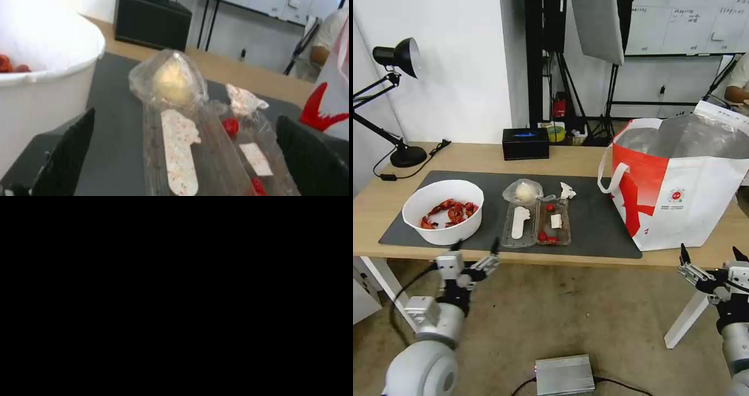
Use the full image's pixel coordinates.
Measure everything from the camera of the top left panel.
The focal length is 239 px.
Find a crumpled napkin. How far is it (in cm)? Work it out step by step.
Position in the image: (242, 99)
Endpoints: (240, 116), (248, 91)
Span in the image = √((248 − 240)² + (116 − 91)²) = 26 px
True span ≈ 4.8 cm
Distance from the camera = focal length × true span ÷ span in the image = 239 × 4.8 ÷ 26 = 44.1 cm
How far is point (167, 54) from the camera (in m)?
0.411
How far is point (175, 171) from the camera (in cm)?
28.4
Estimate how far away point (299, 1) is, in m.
2.877
